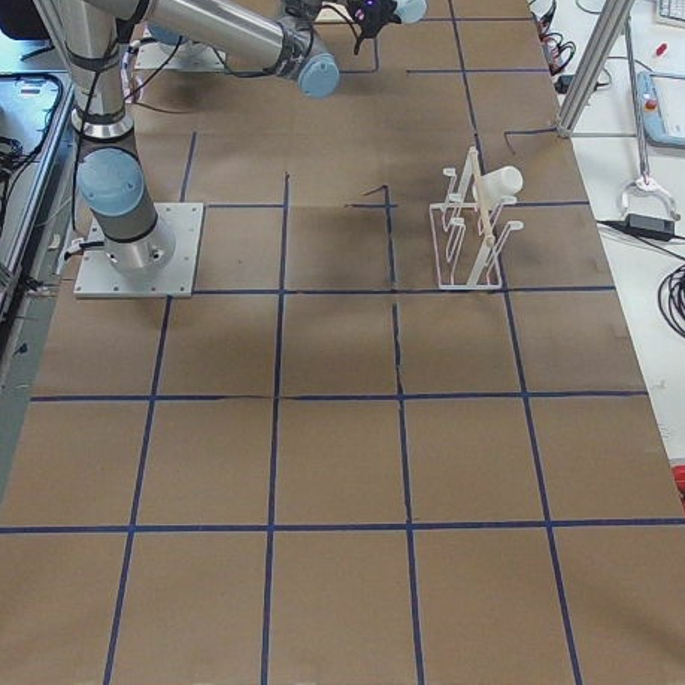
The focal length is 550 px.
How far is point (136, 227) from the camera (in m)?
1.096
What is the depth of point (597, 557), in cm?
91.5
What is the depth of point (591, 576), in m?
0.903
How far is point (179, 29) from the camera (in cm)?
82.7
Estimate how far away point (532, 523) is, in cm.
94.1
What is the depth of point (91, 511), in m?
0.961
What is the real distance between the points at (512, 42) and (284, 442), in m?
1.335
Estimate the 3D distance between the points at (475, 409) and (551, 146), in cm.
74.5
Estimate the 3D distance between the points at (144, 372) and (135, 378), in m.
0.020
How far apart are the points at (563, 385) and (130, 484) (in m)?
0.828
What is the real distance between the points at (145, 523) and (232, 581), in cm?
18.3
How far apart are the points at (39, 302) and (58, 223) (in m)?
0.381
